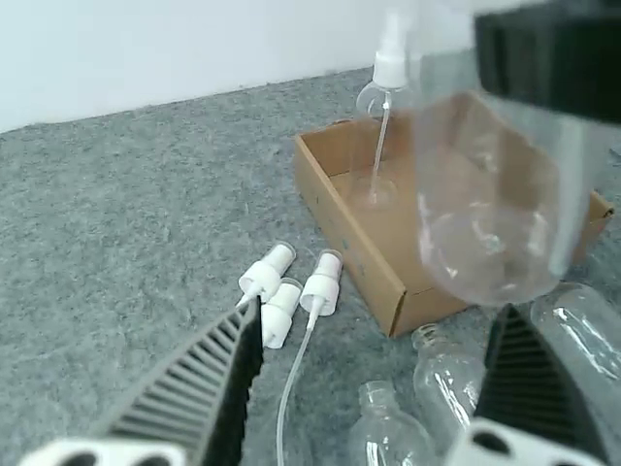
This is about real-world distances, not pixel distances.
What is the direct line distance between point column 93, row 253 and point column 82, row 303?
5.3 centimetres.
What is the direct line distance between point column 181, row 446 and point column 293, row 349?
22.2 centimetres.
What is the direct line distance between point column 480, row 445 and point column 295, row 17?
55.4 centimetres.
